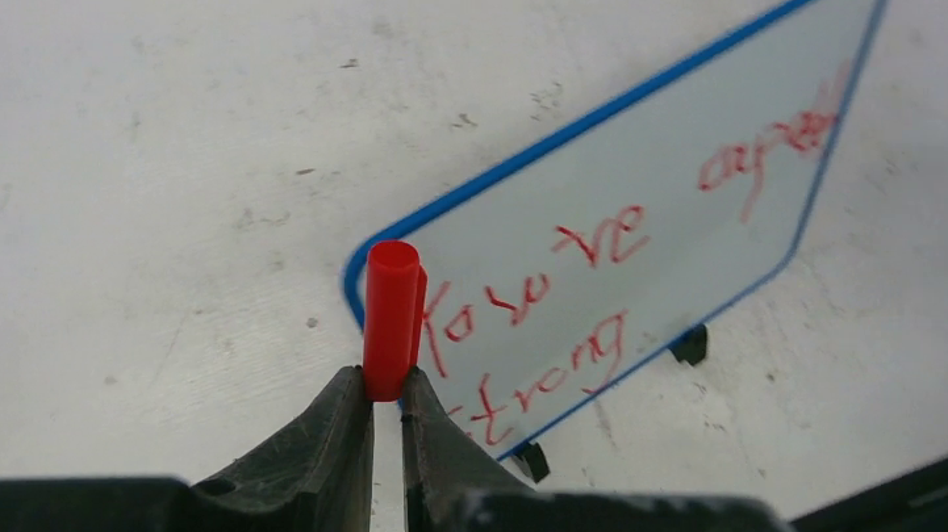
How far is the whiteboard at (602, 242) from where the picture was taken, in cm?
28.0 cm
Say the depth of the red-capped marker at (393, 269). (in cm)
11.7 cm
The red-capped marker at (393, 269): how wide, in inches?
0.4 in
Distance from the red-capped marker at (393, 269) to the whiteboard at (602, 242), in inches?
7.6 in
